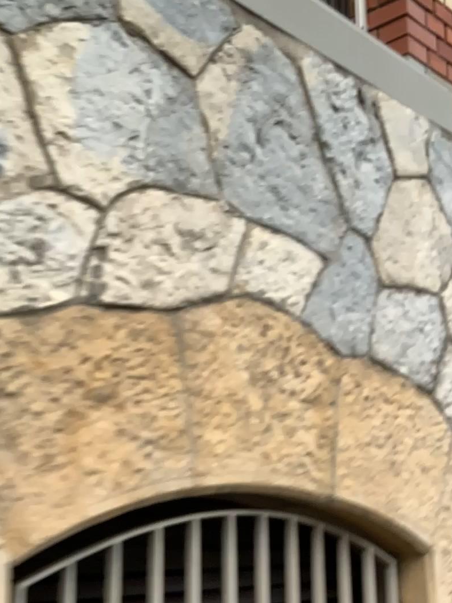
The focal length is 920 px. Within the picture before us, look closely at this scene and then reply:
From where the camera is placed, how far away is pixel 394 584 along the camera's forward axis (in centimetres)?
240

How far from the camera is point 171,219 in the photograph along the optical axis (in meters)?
2.00

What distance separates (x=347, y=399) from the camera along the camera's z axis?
7.59 ft

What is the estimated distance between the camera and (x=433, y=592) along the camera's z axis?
245cm

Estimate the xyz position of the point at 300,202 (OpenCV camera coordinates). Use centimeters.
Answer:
(19, -25, 235)

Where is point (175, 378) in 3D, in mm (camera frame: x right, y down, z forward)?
(-105, 161, 1936)

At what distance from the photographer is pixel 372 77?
8.94ft

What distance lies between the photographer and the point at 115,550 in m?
1.95

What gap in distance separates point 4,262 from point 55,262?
11cm

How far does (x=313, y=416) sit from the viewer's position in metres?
2.21

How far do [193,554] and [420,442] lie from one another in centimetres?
84

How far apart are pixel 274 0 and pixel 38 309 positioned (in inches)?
46.6

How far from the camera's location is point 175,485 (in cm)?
187

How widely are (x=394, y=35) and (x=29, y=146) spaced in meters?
1.88

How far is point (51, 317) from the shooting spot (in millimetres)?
1739

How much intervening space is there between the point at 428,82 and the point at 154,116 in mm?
1249

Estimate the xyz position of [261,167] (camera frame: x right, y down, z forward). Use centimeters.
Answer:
(9, -33, 226)
